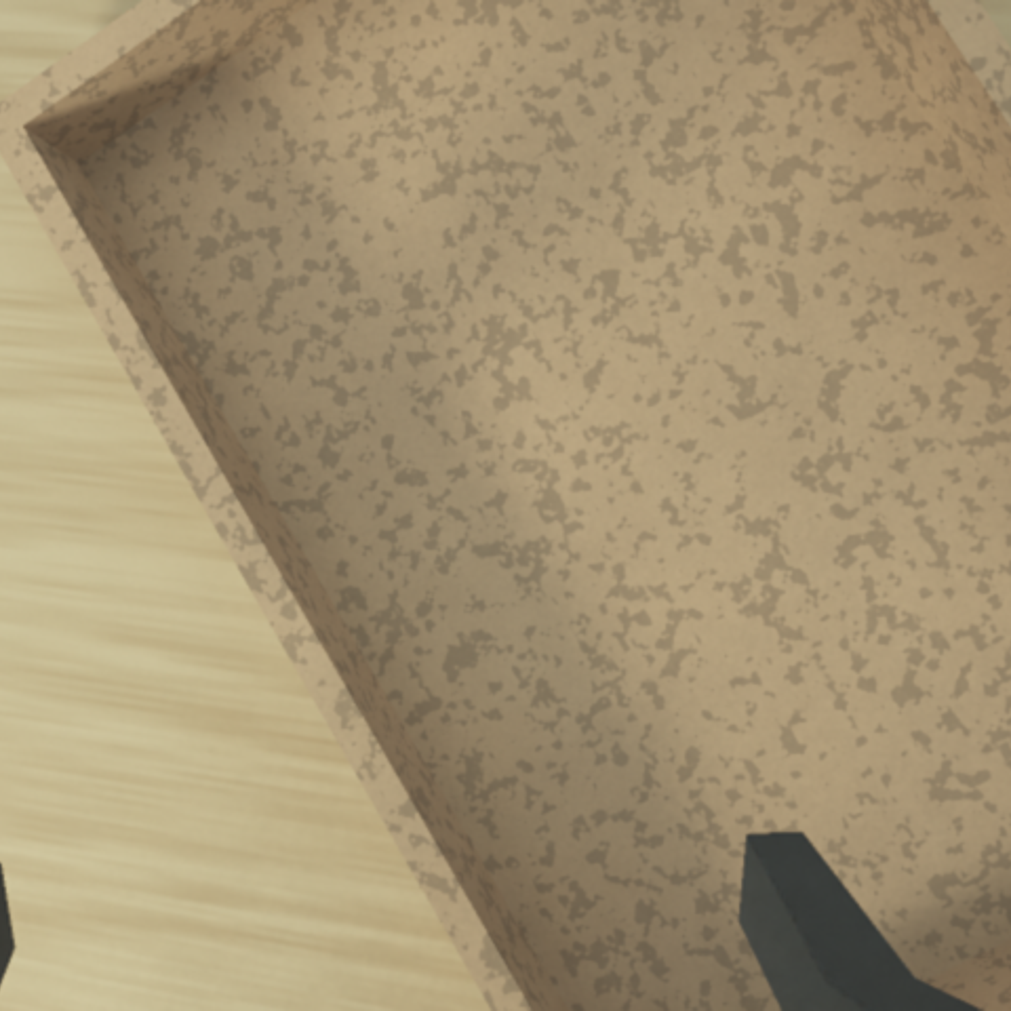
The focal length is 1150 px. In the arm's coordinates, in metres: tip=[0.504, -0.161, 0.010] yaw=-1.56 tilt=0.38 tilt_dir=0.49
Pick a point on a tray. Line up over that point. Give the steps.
Tray: pixel (691, 470)
Where the gripper would land: (401, 836)
Gap right in the image ≈ 0.042 m
Gap up in the image ≈ 0.049 m
Image right, in the arm's axes = (cos(yaw), sin(yaw)) = (cos(-1.56), sin(-1.56)) = (0.011, -1.000)
Image up, in the arm's axes = (-sin(yaw), cos(yaw)) = (1.000, 0.011)
Move = gap right * image right + gap up * image up = 0.042 * (0.011, -1.000) + 0.049 * (1.000, 0.011) = (0.049, -0.041) m
New position = tip + move = (0.504, -0.161) + (0.049, -0.041) = (0.553, -0.202) m
Distance to move = sqrt(0.049^2 + (-0.041)^2) = 0.064 m
Lined up before moving (within 0.02 m)? 0.064 >= 0.02, so no
